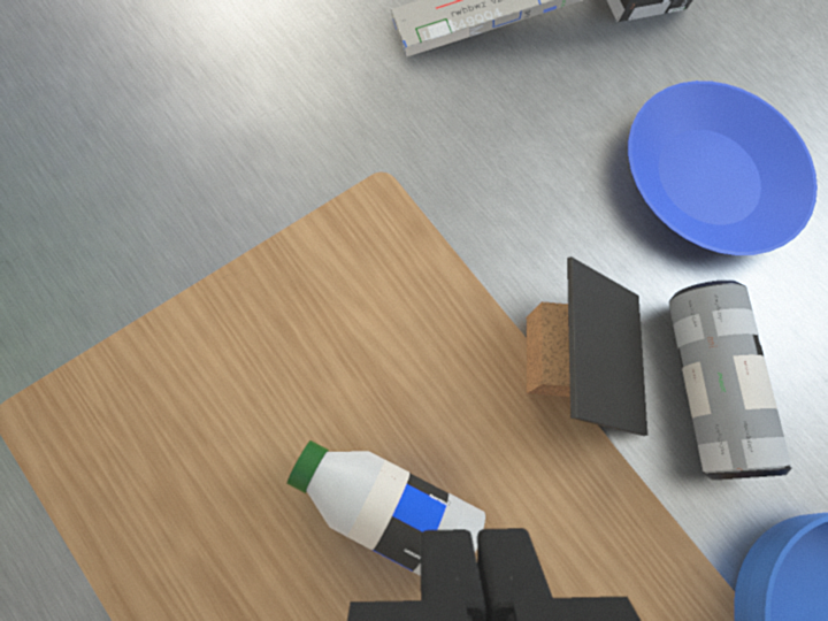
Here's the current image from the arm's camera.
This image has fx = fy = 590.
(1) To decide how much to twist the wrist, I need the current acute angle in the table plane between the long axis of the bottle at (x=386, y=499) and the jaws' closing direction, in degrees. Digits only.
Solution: 28
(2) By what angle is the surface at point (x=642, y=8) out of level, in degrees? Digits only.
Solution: 90
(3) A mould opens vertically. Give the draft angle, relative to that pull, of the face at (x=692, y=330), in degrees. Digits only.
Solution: 24
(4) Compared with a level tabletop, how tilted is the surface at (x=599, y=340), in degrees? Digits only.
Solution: 38
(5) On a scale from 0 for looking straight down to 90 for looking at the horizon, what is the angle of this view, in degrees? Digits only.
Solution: 19
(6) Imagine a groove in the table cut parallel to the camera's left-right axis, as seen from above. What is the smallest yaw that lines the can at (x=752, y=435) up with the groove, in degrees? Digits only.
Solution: 86
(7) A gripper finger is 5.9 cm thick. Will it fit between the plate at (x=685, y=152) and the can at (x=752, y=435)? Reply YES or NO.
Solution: NO
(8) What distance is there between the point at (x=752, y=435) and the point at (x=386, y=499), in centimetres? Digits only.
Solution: 23.9
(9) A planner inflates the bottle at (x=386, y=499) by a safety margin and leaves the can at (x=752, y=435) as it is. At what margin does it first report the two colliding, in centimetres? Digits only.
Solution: 15.8
